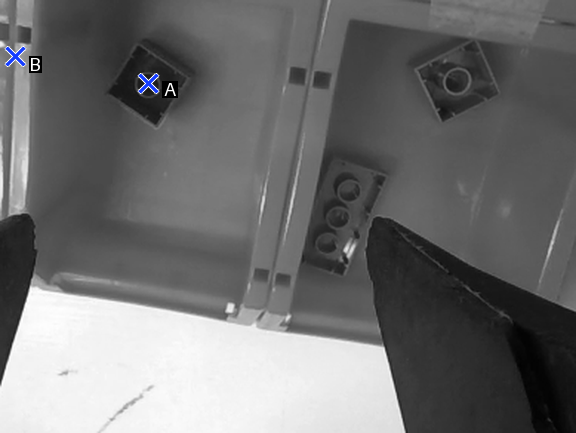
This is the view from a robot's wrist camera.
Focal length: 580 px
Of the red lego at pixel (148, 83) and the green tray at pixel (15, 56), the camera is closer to the green tray.
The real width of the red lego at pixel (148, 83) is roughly 3.2 centimetres.
